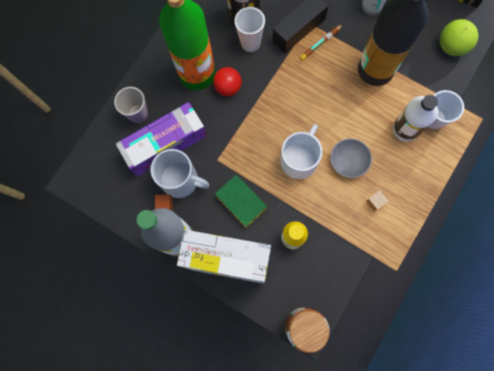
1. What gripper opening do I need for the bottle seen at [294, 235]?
5.1 cm.
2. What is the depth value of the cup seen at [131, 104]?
111.3 cm.
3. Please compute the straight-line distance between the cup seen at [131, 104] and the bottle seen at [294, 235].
49.7 cm.
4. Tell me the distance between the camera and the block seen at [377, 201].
102.7 cm.
